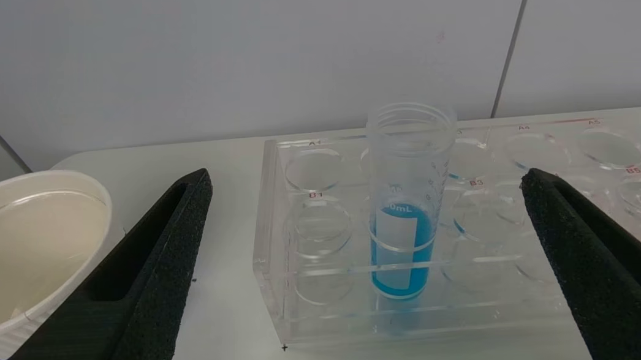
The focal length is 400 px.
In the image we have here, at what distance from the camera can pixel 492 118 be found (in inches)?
13.21

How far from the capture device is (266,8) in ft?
0.87

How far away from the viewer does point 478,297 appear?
8.58 inches

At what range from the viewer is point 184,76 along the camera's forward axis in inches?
11.90

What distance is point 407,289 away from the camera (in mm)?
192

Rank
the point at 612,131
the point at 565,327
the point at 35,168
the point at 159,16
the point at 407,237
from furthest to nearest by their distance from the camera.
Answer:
the point at 35,168 > the point at 612,131 > the point at 159,16 > the point at 565,327 > the point at 407,237

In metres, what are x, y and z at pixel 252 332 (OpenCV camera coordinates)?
(-0.039, 0.087, 0.225)

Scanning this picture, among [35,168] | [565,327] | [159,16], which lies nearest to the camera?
[565,327]

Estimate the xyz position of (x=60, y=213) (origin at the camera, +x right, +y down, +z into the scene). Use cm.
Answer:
(-13.1, 1.7, 20.3)

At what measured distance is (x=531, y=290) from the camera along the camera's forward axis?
218 mm

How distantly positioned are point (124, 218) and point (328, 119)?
0.17 m

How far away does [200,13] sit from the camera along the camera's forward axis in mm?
267

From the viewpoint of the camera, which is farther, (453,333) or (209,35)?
(209,35)

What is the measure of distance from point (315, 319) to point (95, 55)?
0.24 meters

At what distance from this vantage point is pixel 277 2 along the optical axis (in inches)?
10.36

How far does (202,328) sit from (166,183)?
133mm

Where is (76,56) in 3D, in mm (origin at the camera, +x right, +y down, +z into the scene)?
(-173, -88, 288)

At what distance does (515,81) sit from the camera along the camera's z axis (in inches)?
12.35

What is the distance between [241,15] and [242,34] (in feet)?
0.04

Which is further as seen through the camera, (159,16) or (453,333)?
(159,16)

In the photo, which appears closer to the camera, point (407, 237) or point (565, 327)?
point (407, 237)

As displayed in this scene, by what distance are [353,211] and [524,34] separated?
187 millimetres

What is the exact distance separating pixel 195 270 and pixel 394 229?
15.6 cm
